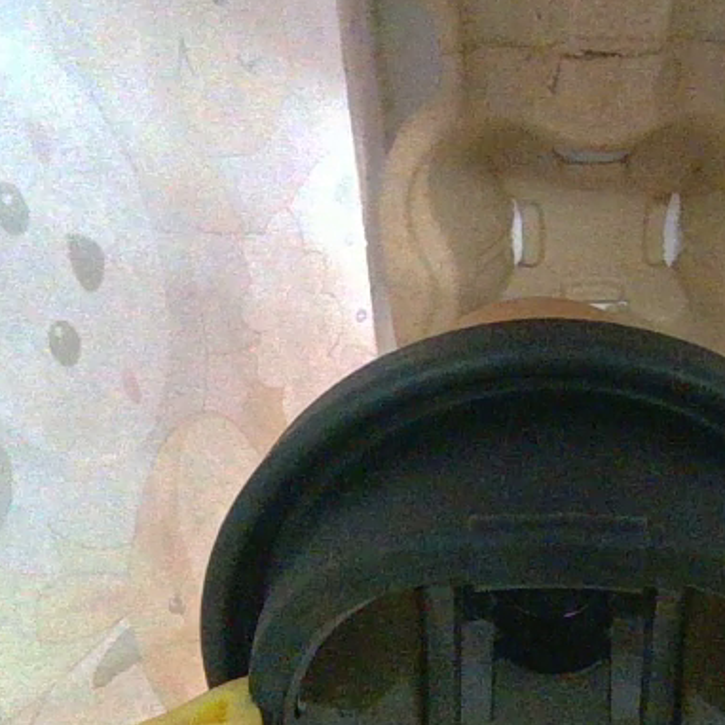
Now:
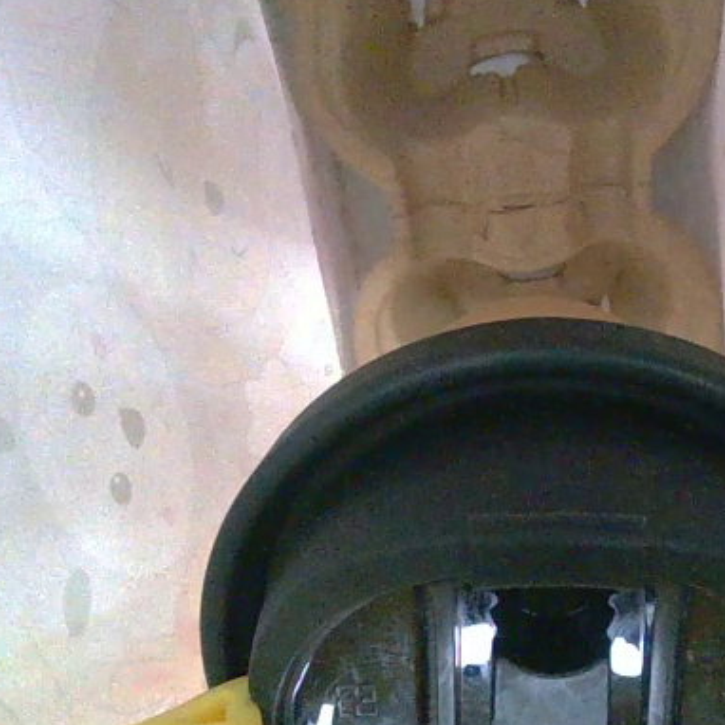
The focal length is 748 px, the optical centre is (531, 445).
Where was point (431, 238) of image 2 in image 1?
[488, 84]
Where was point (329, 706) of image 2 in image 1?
moved
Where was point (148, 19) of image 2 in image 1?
out of view
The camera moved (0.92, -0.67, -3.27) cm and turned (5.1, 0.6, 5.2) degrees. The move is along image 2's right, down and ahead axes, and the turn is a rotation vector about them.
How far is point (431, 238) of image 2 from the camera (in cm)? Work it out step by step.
Match in image 1: (488, 84)
Lens distortion: small
Without the rotation = (488, 84) rotated by (-5.1, -0.6, -5.2) degrees = (453, 168)
Parallax in y = 168 − 238 = -70 px
Pixels from centre = 168 − 445 = -277 px
Depth = (focal length × move down − pixels from centre × move ahead) ÷ parallax = (748 × (-0.67) − (-277) × (-3.27)) ÷ (-70) = (-501.16 − 905.79) ÷ (-70) = -1406.95 ÷ (-70) = 20.1 cm
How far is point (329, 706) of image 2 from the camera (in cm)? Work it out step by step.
Match in image 1: it moved, so can't triangulate
Estimated depth ≈ 7.6 cm
